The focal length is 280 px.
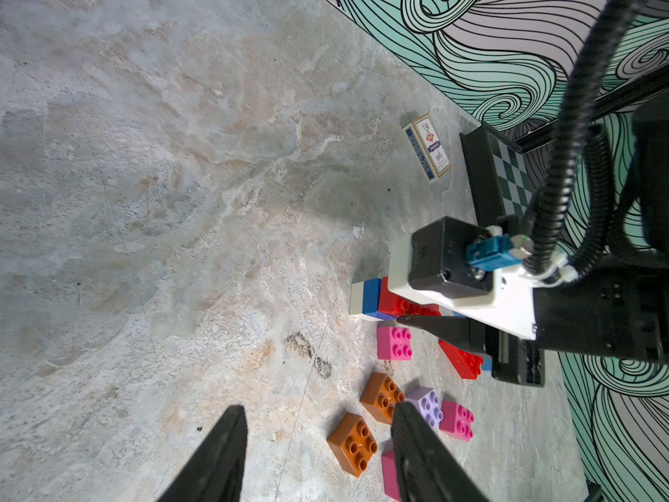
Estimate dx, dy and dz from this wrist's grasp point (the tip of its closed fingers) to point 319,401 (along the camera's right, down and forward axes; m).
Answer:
(-0.009, 0.073, 0.153)

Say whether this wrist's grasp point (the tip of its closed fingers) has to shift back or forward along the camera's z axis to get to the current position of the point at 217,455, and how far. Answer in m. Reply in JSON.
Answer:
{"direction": "back", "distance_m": 0.026}

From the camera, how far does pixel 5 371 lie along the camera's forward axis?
139 mm

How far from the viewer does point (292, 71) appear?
1.072 ft

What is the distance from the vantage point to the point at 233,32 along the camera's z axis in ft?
0.94

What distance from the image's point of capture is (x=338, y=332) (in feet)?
0.91

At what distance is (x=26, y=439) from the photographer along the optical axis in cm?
13.8

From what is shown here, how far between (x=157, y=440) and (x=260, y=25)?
0.38 meters

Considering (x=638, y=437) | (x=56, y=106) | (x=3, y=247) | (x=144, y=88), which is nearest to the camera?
(x=3, y=247)

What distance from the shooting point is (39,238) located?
0.16 meters

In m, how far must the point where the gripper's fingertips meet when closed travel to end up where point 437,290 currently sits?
0.09

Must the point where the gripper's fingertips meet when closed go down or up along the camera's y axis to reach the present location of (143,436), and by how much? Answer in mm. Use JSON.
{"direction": "down", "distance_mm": 57}

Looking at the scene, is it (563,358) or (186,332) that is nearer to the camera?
(186,332)

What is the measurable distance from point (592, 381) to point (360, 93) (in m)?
0.75

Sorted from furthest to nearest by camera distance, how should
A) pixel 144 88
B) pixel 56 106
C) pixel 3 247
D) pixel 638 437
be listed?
pixel 638 437
pixel 144 88
pixel 56 106
pixel 3 247

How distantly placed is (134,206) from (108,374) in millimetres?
106

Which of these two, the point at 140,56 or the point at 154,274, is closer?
the point at 154,274

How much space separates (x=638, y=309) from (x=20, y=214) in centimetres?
35.9

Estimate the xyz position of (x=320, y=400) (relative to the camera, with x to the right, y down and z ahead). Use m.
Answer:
(-0.013, 0.126, 0.249)

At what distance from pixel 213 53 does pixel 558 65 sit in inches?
26.05

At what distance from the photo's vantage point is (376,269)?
0.33m

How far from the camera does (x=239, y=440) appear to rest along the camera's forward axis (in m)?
0.08

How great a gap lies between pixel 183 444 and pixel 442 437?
291 mm

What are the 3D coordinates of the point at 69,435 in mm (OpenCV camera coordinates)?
(-150, 97, 148)

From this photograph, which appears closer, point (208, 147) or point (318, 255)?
point (208, 147)

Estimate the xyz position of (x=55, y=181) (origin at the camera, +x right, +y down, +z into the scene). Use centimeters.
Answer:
(-17.9, -4.2, 17.0)

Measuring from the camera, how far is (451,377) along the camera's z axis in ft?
1.25
